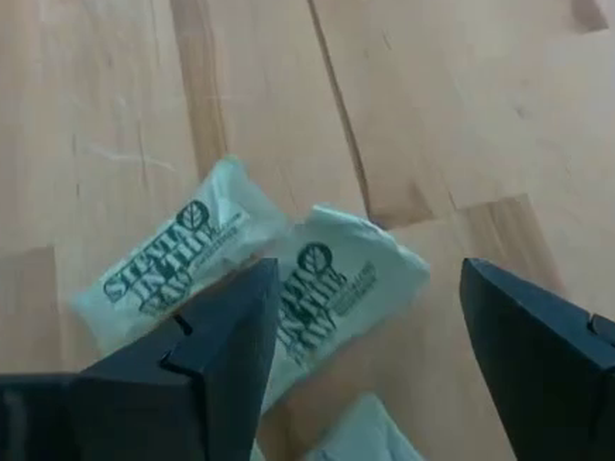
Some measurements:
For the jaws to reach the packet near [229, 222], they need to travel 0.040 meters to the left, 0.007 meters up and 0.020 meters forward.
